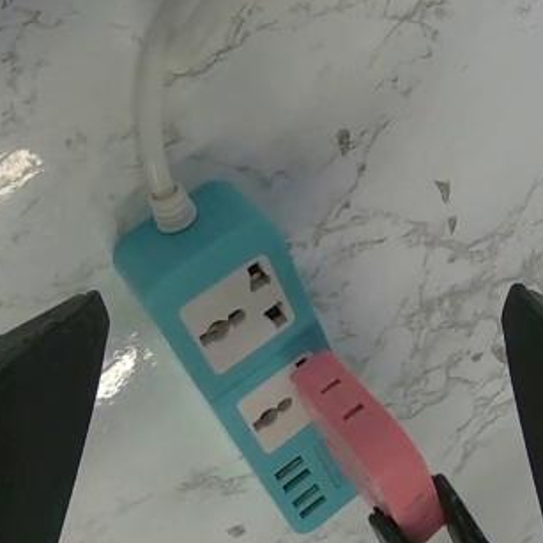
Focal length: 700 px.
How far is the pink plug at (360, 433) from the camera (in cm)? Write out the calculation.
Physical span ≈ 6.8 cm
Edges: (306, 361), (434, 531)
Span in pixels = √((434 − 306)² + (531 − 361)²) = 213 px
Distance from the camera = focal length × physical span / span in pixels = 700 × 6.8 / 213 = 22.3 cm
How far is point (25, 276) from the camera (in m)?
0.217
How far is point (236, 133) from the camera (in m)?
0.236
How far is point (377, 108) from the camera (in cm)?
26.4
